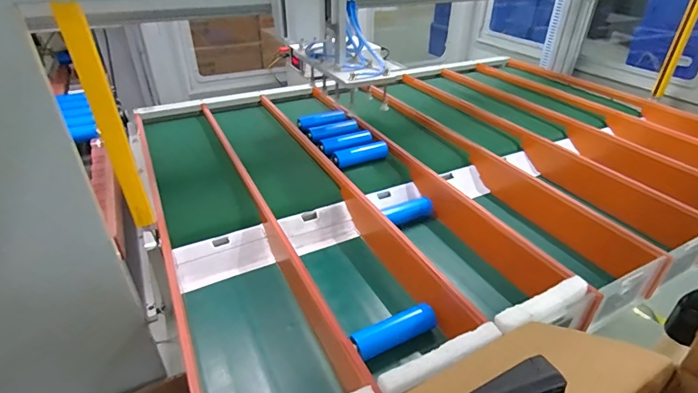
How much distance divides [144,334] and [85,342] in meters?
0.074

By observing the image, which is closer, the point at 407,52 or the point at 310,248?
the point at 310,248

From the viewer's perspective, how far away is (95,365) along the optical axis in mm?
586

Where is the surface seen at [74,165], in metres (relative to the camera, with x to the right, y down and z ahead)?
(-0.270, -0.031, 0.397)

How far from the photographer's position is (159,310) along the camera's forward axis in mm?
816

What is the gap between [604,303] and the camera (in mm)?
605

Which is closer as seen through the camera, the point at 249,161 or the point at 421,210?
the point at 421,210

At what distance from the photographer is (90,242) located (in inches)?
18.64

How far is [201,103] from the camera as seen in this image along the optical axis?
47.48 inches

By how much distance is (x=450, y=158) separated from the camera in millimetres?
1026

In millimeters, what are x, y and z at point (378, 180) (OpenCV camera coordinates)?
(67, -35, 906)

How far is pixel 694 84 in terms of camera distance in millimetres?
1225

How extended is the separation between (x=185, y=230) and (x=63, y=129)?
42.0cm

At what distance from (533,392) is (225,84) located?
5.135ft

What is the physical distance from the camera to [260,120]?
1174 mm

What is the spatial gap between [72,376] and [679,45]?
5.371ft

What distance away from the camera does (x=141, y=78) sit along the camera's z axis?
138.5 centimetres

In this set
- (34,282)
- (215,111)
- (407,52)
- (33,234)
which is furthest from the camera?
(407,52)

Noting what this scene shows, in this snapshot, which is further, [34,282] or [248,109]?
[248,109]

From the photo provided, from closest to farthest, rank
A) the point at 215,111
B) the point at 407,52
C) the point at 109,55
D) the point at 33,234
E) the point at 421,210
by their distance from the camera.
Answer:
1. the point at 33,234
2. the point at 421,210
3. the point at 215,111
4. the point at 109,55
5. the point at 407,52

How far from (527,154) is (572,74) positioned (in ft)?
2.448

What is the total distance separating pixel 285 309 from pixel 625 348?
1.520 feet

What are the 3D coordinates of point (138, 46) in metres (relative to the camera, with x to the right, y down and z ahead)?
(-0.691, -0.493, 1.329)
